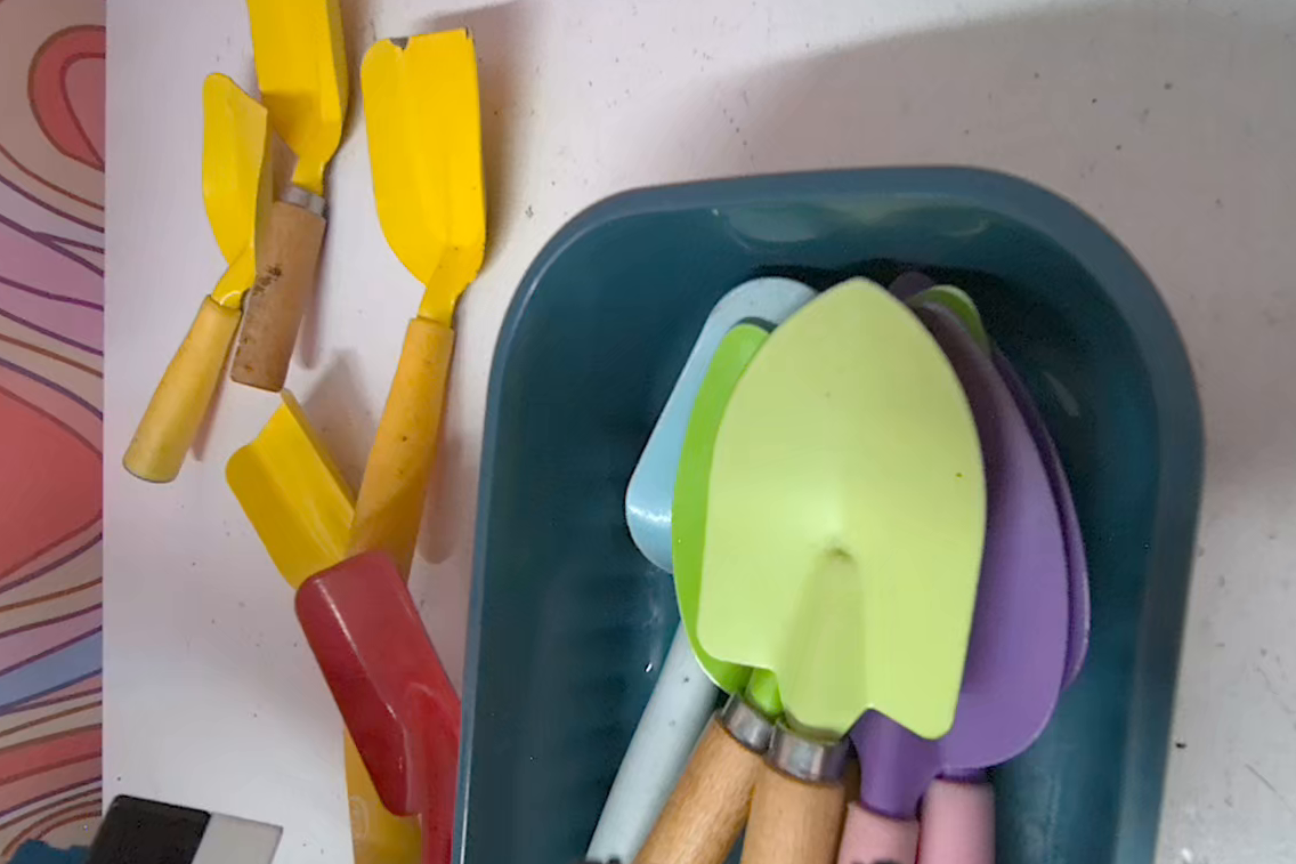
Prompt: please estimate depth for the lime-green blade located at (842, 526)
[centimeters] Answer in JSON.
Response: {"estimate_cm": 18.5}

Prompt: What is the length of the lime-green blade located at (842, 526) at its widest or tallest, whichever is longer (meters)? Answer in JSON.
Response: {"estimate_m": 0.102}

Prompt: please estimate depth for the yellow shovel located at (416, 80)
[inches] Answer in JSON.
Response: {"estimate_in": 11.7}

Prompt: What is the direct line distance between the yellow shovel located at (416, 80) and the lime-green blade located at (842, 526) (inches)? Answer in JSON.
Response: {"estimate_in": 9.5}

